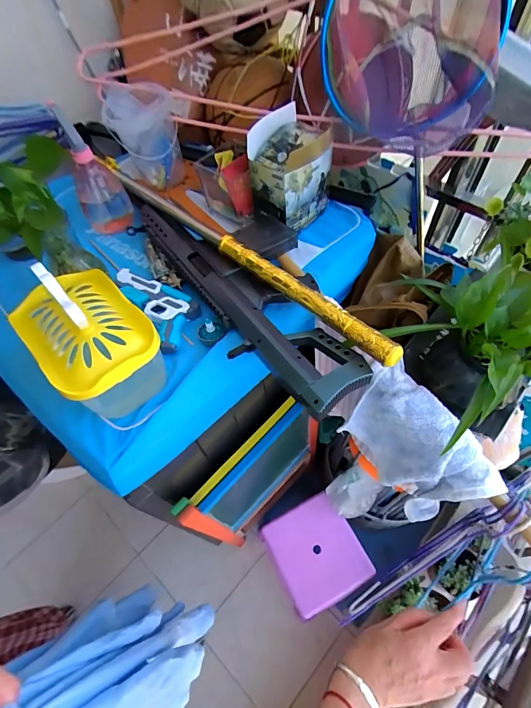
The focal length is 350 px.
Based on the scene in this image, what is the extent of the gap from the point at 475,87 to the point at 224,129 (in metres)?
0.412

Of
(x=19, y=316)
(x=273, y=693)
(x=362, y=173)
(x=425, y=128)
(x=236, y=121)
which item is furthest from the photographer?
(x=273, y=693)

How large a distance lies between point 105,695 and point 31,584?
3.464 ft

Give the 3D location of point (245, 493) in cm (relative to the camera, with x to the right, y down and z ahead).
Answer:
(-5.0, 34.9, 85.6)

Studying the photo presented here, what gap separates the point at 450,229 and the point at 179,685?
991 mm

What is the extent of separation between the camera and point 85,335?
38.5cm

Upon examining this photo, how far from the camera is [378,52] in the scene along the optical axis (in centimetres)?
54.3

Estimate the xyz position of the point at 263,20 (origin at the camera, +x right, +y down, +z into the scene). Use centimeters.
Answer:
(-0.2, -58.1, 64.0)

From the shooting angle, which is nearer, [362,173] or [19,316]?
[19,316]

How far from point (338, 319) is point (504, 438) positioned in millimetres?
441

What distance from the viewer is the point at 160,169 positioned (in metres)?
0.686

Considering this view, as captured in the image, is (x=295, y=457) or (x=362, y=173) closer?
(x=362, y=173)

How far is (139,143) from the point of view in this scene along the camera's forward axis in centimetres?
64.1

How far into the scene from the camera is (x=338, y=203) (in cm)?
68.1

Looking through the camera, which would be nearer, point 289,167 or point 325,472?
point 289,167

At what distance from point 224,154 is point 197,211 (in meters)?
0.111

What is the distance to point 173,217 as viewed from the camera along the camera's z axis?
600mm

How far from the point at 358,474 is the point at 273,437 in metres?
0.275

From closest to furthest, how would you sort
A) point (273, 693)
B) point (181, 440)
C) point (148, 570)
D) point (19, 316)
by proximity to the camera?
point (19, 316) → point (181, 440) → point (273, 693) → point (148, 570)

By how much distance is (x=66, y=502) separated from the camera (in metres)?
1.242

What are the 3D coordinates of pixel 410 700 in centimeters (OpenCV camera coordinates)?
(15.2, 36.5, 34.5)

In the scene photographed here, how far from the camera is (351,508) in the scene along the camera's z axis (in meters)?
0.829

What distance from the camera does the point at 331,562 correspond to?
86.5 centimetres
